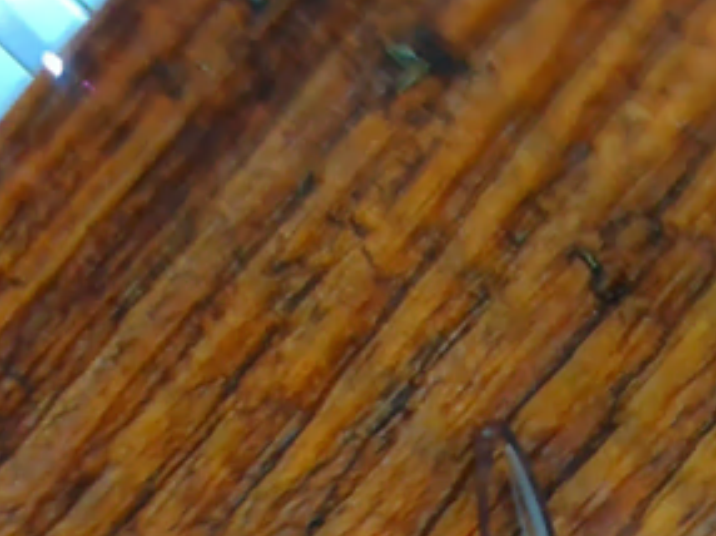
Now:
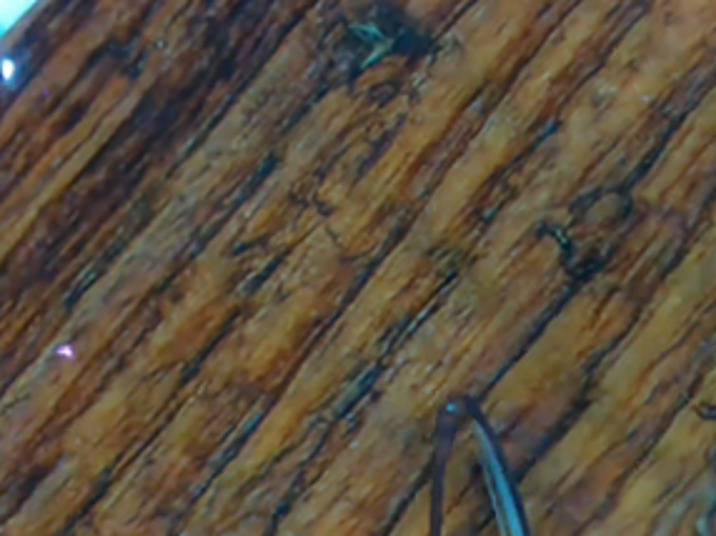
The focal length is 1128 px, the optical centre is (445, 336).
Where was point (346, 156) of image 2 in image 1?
[383, 178]
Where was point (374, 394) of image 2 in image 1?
[406, 412]
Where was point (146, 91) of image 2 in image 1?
[190, 113]
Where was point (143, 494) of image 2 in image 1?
[185, 503]
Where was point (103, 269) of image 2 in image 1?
[149, 286]
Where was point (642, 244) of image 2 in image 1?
[671, 269]
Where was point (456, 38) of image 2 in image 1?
[491, 62]
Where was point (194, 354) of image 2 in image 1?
[233, 369]
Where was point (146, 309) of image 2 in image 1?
[189, 325]
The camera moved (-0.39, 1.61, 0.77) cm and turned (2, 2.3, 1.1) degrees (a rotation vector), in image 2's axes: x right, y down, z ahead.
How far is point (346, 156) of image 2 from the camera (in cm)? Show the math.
In image 1: (383, 178)
Lens distortion: small
Corrected for the turn = (383, 178) rotated by (-2, -2.3, -1.1) degrees = (335, 219)
Shift in y = 219 − 156 = 63 px
Pixels from centre = 219 − 336 = -117 px
Depth = (focal length × move down − pixels from centre × move ahead) ÷ shift = (1128 × 1.61 − (-117) × 0.77) ÷ 63 = (1816.08 − (-90.09)) ÷ 63 = 1906.17 ÷ 63 = 30.3 cm
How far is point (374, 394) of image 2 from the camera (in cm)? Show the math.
In image 1: (406, 412)
Lens distortion: small
Corrected for the turn = (406, 412) rotated by (-2, -2.3, -1.1) degrees = (362, 453)
Shift in y = 453 − 394 = 59 px
Pixels from centre = 453 − 336 = 117 px
Depth = (focal length × move down − pixels from centre × move ahead) ÷ shift = (1128 × 1.61 − 117 × 0.77) ÷ 59 = (1816.08 − 90.09) ÷ 59 = 1725.99 ÷ 59 = 29.3 cm
